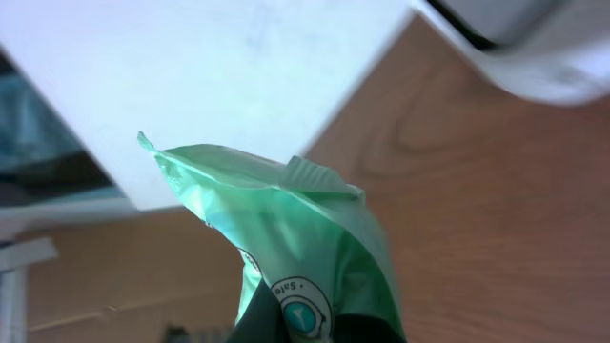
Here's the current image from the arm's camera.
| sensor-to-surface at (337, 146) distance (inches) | 17.7 |
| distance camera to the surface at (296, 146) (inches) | 22.0 |
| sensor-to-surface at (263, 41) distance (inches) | 11.7 |
